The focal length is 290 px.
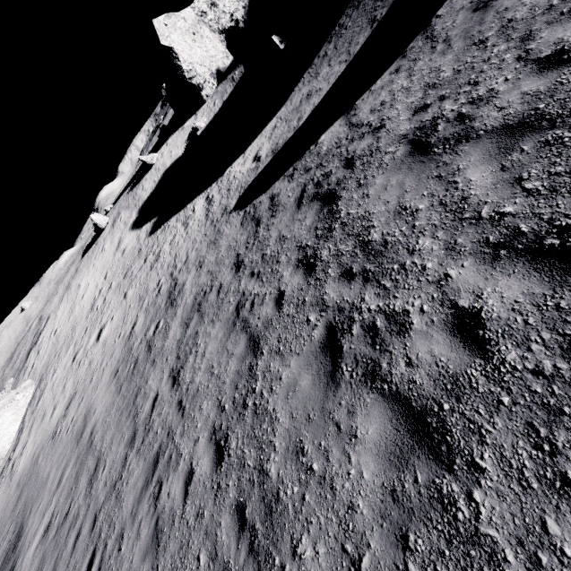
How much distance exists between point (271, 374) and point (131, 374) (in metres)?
9.49

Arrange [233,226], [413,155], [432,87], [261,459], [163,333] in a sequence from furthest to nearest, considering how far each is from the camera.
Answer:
[233,226]
[163,333]
[432,87]
[413,155]
[261,459]

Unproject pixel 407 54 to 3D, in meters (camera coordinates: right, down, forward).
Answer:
(3.53, -6.70, 8.33)

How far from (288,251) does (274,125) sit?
1277cm

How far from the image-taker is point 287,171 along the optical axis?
1142 centimetres

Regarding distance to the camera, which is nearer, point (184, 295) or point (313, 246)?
point (313, 246)

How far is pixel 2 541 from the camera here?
42.8 feet

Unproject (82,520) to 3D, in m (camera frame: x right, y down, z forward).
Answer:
(-6.05, 7.01, 8.54)

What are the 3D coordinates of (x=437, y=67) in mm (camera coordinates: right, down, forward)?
(3458, -4947, 6531)

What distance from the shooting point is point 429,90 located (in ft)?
20.6

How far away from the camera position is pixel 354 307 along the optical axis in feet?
15.1

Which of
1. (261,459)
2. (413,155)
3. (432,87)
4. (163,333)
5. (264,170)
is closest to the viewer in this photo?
(261,459)

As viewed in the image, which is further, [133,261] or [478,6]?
[133,261]

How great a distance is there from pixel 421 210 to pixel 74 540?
12.5 m

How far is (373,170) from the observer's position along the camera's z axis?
21.0ft

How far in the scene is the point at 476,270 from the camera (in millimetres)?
3354

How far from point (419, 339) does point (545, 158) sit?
2.60 metres

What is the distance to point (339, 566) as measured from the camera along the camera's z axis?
289cm

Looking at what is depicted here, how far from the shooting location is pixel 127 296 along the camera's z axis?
769 inches

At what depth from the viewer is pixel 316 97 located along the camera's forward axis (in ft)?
44.8

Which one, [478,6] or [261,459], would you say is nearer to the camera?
[261,459]

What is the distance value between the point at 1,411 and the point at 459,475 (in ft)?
98.7

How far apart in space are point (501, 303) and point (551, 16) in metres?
5.04
